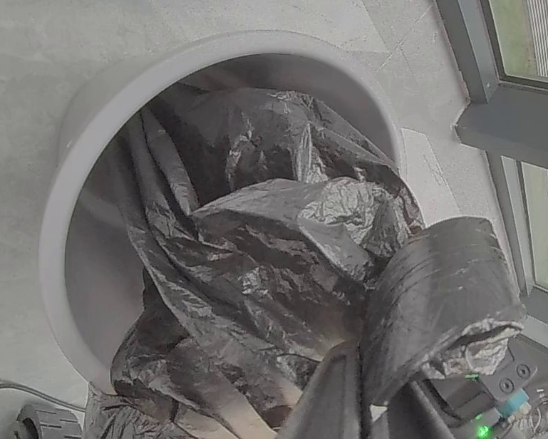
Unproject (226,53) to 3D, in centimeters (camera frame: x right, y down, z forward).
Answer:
(-2.1, -6.7, 14.5)

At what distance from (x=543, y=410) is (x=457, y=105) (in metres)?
1.858

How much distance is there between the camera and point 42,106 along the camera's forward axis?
0.310 m

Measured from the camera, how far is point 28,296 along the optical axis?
372 mm

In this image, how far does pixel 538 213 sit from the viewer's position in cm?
108.9

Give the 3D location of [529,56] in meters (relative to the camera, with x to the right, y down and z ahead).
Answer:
(0.491, -0.310, 0.564)

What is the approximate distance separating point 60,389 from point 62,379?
0.054 feet

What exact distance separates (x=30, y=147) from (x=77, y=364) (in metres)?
0.246

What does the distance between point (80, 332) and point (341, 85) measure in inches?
7.13

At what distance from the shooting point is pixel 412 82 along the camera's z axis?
57.6 cm

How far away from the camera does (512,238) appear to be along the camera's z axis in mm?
1200

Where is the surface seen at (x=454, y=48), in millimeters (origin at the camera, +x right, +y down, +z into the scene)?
(333, -319, 591)

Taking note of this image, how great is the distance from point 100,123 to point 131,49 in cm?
24.7

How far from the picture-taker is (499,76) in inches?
25.80

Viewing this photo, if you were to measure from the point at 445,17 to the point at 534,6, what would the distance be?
0.536 ft

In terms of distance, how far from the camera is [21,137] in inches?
12.26

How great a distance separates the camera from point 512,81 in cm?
64.4

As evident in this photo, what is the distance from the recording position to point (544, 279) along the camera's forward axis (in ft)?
5.054
